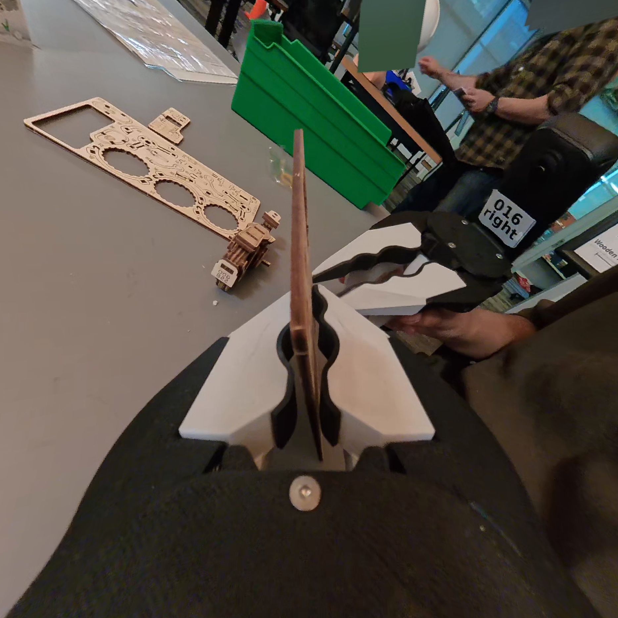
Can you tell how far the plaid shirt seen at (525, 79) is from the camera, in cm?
~123.9 centimeters.
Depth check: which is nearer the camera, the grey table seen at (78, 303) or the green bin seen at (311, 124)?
The grey table.
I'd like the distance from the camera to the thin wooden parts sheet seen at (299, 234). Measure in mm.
~73 millimeters.
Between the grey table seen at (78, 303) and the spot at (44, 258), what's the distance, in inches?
~1.3 inches.
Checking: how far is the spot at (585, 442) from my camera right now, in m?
~0.182 meters.
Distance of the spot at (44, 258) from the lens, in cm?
~15.0 centimeters.
